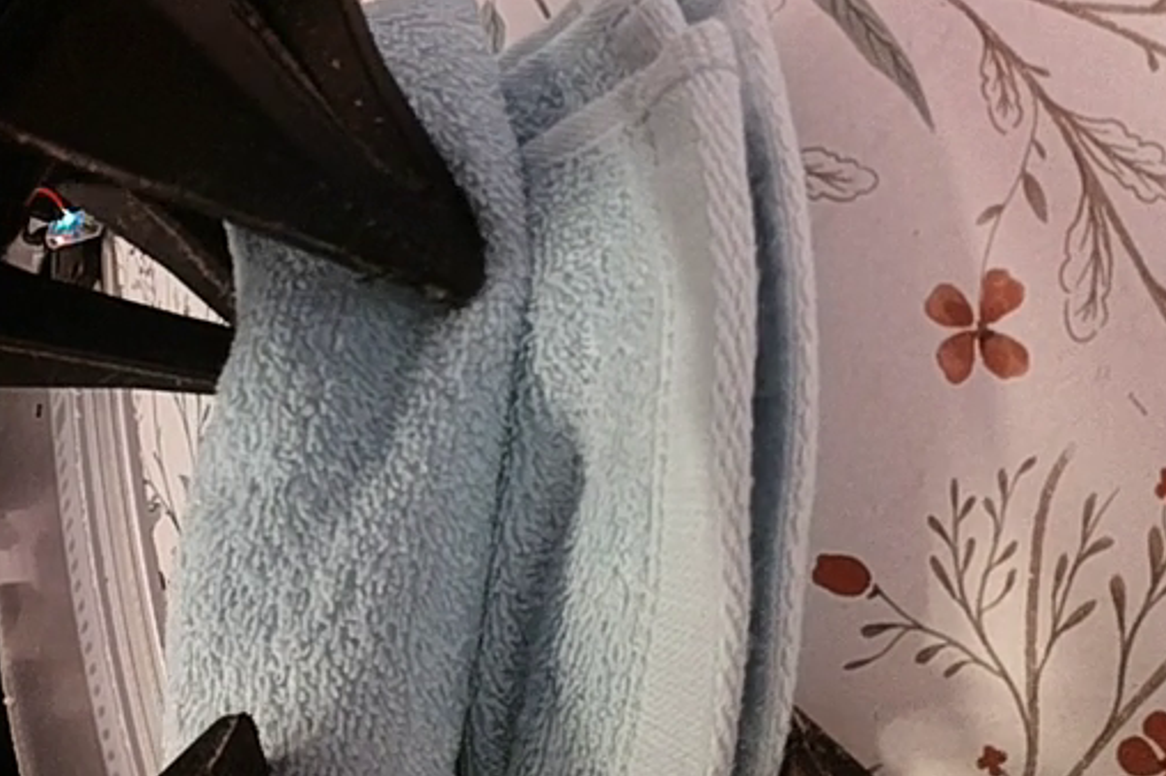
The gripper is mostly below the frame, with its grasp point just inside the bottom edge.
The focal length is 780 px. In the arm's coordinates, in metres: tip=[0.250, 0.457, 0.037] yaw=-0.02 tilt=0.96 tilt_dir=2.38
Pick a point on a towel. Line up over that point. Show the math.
Towel: pixel (480, 538)
Going straight down, the gripper lands at: (554, 729)
Offset right in the image ≈ -0.011 m
Offset up in the image ≈ 0.028 m
Image right, in the arm's axes = (cos(yaw), sin(yaw)) = (cos(-0.02), sin(-0.02)) = (1.000, -0.020)
Image up, in the arm's axes = (-sin(yaw), cos(yaw)) = (0.020, 1.000)
Move = offset right × image right + offset up × image up = -0.011 × (1.000, -0.020) + 0.028 × (0.020, 1.000) = (-0.010, 0.028) m
Target = tip + move = (0.250, 0.457) + (-0.010, 0.028) = (0.240, 0.485) m
Length of the move = √((-0.010)² + 0.028²) = 0.030 m
Lined up before moving (within 0.02 m)? 0.030 ≥ 0.02, so no
